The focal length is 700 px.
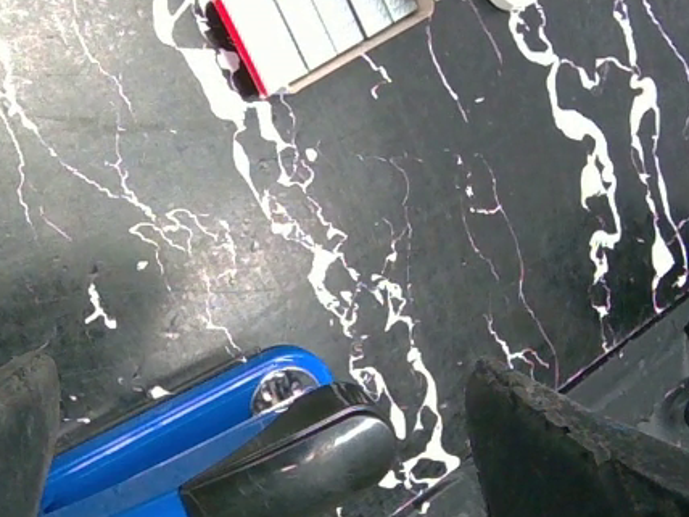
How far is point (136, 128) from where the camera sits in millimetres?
217

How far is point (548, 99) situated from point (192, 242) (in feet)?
0.551

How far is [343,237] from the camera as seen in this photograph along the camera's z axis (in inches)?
10.20

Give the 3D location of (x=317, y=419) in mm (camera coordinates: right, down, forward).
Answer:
(-8, 45, 195)

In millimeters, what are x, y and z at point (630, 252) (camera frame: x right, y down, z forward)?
(132, -3, 341)

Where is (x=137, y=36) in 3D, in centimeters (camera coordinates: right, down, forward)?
(-6.5, -7.0, 21.5)

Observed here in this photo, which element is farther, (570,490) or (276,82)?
(276,82)

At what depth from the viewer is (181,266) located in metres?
0.228

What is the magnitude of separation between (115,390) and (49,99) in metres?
0.093

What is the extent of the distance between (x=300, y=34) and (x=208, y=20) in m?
0.031

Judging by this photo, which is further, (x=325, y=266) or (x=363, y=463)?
(x=325, y=266)

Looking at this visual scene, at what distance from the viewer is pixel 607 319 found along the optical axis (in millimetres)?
336

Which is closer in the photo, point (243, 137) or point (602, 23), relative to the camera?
point (243, 137)

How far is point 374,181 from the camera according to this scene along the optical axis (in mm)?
265

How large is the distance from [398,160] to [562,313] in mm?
111

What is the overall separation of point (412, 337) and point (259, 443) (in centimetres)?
10.4

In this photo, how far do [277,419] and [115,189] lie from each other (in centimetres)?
8.8

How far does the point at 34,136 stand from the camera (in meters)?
0.201

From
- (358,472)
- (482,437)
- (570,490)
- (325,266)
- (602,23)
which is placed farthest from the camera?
(602,23)

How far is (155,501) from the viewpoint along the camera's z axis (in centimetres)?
17.9

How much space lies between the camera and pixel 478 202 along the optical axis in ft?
0.955

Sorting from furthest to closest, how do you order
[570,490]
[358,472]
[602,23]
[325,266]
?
[602,23] > [325,266] > [358,472] > [570,490]

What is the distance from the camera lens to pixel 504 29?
0.292 metres
